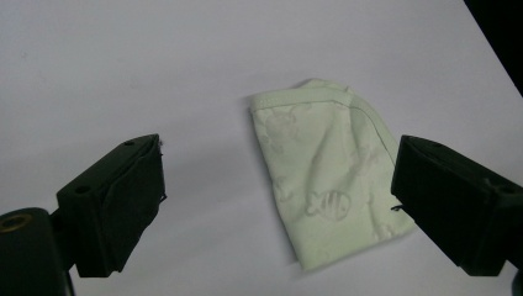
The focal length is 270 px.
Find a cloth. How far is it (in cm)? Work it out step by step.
Location: (329, 144)
Edges: (310, 82), (358, 250)
Apparent size = √((358 − 310)² + (250 − 82)²) = 175 px
True size ≈ 12.7 cm
Distance = focal length × true size ÷ apparent size = 270 × 12.7 ÷ 175 = 19.6 cm
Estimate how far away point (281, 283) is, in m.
0.173
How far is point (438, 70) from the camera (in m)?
0.294
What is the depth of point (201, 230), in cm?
16.6
